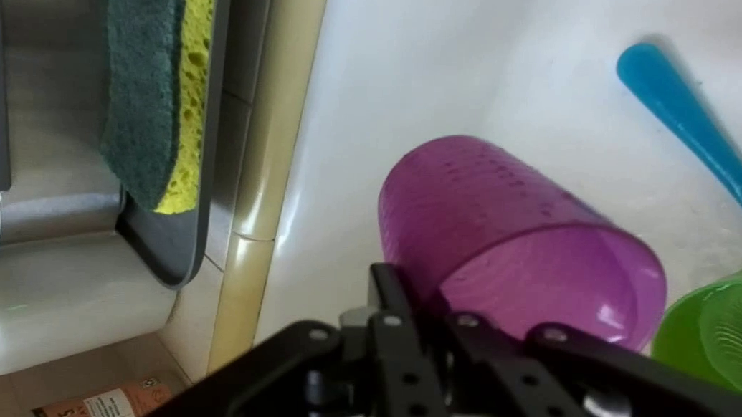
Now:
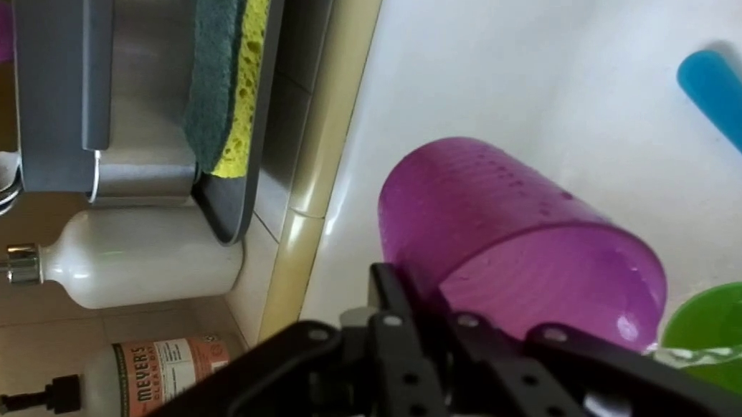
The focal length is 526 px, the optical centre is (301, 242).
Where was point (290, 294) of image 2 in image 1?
[240, 322]
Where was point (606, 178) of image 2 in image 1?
[550, 172]
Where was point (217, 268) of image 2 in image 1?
[152, 305]
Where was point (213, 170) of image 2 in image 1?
[157, 207]
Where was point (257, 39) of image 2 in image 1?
[199, 49]
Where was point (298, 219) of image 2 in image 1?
[243, 243]
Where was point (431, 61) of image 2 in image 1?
[380, 63]
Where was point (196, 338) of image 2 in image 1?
[132, 386]
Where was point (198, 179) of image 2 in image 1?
[123, 208]
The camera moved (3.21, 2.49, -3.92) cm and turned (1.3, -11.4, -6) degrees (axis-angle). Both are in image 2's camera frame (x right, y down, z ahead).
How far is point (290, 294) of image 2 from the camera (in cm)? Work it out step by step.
In image 1: (240, 322)
Lens distortion: small
Without the rotation = (240, 322) rotated by (-1.3, 11.4, 6) degrees = (336, 333)
Shift in x = 336 − 290 = 46 px
Pixels from centre = 336 − 301 = 35 px
Depth = (focal length × move right − pixels from centre × move ahead) / shift = (526 × 3.21 − 35 × (-3.92)) / 46 = (1688.46 − (-137.2)) / 46 = 1825.66 / 46 = 39.7 cm
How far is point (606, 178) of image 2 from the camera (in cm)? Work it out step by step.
In image 1: (550, 172)
Lens distortion: small
Without the rotation = (550, 172) rotated by (-1.3, 11.4, 6) degrees = (699, 212)
Shift in x = 699 − 606 = 93 px
Pixels from centre = 699 − 301 = 398 px
Depth = (focal length × move right − pixels from centre × move ahead) / shift = (526 × 3.21 − 398 × (-3.92)) / 93 = (1688.46 − (-1560.16)) / 93 = 3248.62 / 93 = 34.9 cm
